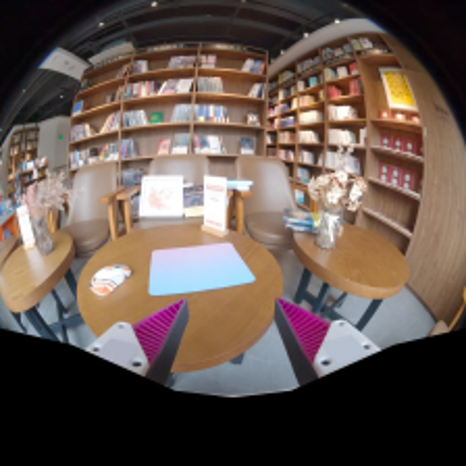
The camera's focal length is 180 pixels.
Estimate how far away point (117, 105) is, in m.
1.358
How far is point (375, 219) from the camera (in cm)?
162.5
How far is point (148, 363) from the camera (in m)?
0.065
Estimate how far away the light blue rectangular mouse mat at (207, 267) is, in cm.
48.6
